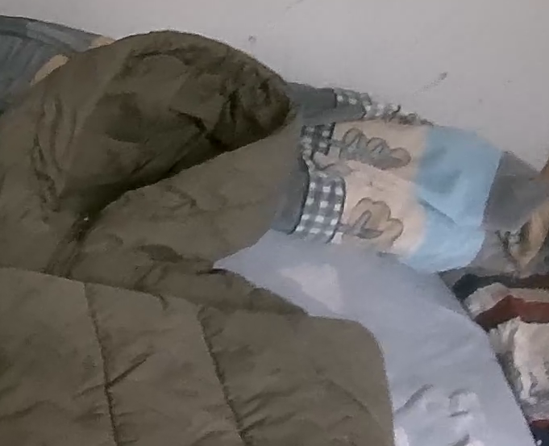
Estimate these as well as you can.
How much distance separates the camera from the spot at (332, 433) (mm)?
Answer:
269 mm.
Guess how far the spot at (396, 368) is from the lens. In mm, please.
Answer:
507 mm.
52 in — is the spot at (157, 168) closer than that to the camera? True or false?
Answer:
True.
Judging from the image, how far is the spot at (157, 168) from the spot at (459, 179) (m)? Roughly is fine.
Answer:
0.46 m.
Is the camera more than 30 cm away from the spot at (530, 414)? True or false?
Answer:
True.
